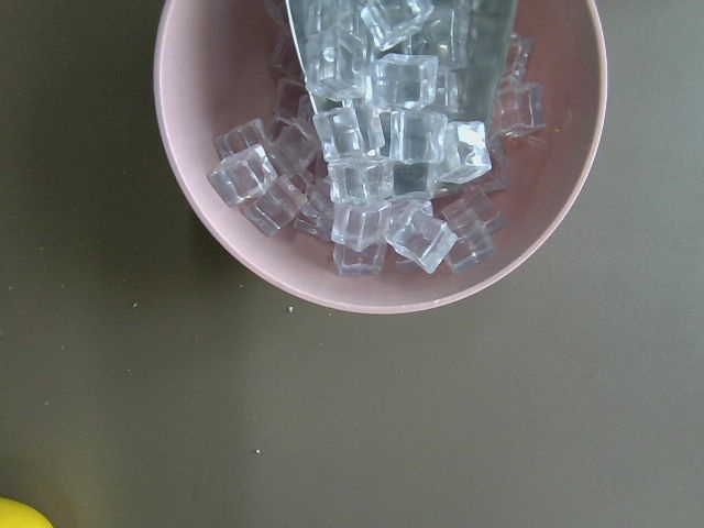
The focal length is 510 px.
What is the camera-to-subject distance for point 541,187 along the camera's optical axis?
0.259 metres

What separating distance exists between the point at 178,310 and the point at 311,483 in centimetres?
14.8

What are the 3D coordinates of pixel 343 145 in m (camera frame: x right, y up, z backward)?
(-0.004, 0.054, -0.236)

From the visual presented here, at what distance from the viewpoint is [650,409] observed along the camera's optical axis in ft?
1.166

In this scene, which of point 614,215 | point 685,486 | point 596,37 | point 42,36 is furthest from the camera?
point 685,486

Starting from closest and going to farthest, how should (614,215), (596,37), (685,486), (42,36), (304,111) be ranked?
(596,37), (304,111), (42,36), (614,215), (685,486)

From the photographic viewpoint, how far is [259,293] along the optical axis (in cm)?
32.9

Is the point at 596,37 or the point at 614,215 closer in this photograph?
the point at 596,37

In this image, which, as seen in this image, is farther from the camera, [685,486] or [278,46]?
[685,486]

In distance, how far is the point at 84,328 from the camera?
0.325 metres

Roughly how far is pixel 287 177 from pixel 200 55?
7.1cm

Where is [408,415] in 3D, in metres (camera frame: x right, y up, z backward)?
(0.037, -0.104, -0.345)

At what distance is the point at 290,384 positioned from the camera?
33.7cm

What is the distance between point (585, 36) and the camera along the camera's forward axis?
232 mm

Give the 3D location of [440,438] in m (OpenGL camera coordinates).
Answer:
(0.060, -0.121, -0.348)

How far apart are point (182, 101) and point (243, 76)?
60 millimetres

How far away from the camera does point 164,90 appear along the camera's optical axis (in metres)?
0.220

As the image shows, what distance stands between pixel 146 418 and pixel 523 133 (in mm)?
292

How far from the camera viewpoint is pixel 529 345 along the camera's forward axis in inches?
13.56

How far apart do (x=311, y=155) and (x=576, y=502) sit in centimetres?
30.4

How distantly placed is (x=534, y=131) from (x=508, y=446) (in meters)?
0.213

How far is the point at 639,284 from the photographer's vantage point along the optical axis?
344 mm
